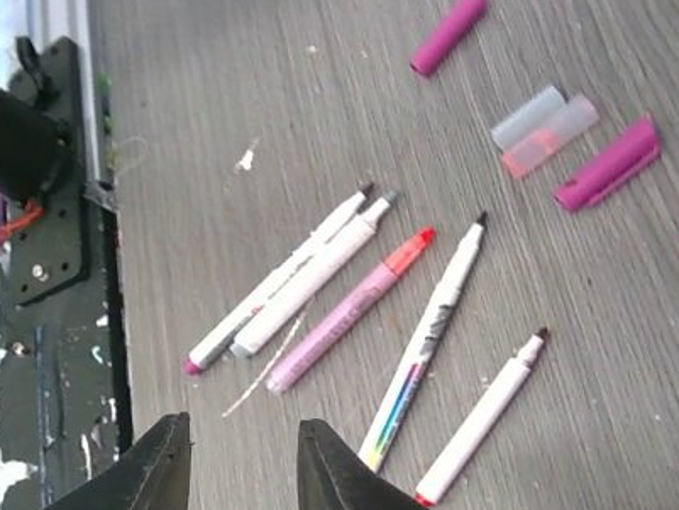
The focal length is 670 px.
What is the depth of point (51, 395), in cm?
42.2
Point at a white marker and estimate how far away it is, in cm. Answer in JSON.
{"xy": [359, 229], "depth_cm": 31.3}
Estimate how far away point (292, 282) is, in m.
0.328
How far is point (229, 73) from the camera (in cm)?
39.7
